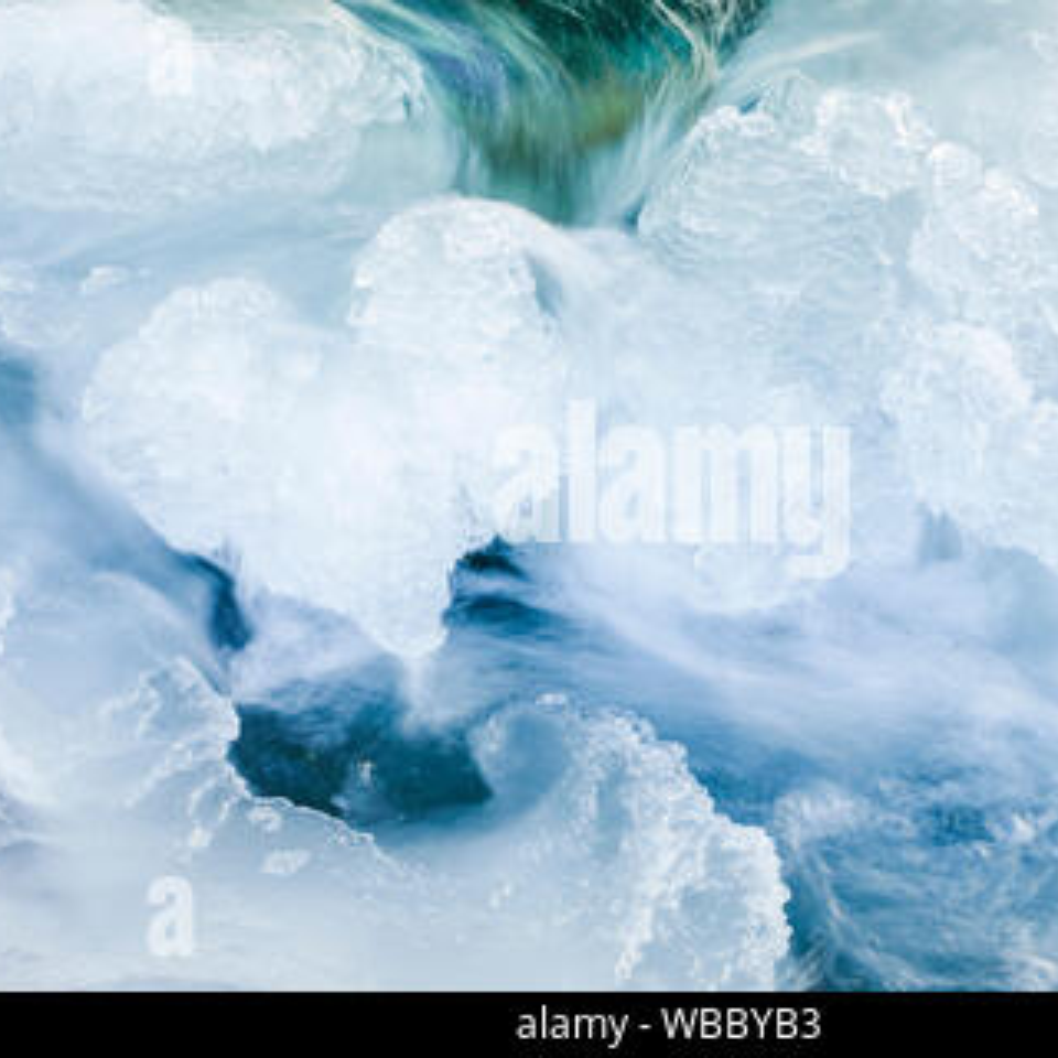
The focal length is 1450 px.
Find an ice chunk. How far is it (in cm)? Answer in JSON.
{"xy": [342, 418], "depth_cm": 122.1}
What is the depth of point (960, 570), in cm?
130.8
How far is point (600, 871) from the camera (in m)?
1.239
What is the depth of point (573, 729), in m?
1.297
